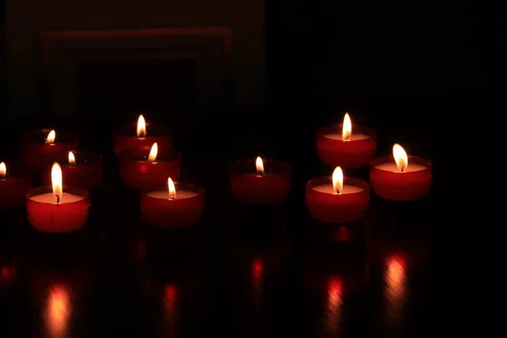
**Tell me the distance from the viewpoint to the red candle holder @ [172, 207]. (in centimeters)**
The depth is 101.4cm.

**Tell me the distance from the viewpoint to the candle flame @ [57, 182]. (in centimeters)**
The depth is 104.6cm.

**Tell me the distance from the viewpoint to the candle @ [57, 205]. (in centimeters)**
The depth is 99.7cm.

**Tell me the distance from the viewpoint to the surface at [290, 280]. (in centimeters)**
The depth is 95.6cm.

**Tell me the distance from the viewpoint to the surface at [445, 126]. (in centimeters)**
The depth is 134.4cm.

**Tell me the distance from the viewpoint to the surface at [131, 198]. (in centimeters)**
The depth is 111.6cm.

